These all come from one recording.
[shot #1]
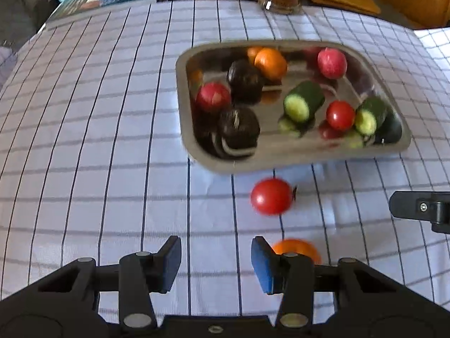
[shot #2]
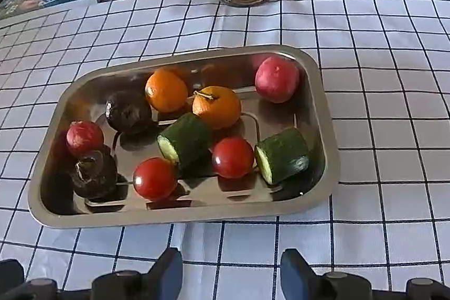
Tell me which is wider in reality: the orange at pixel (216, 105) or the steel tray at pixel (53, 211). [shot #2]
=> the steel tray
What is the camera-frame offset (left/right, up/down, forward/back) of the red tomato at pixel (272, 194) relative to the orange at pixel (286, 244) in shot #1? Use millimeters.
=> left by 8 mm / up by 38 mm / forward by 19 mm
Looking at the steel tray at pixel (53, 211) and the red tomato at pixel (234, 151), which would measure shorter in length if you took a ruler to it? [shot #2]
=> the red tomato
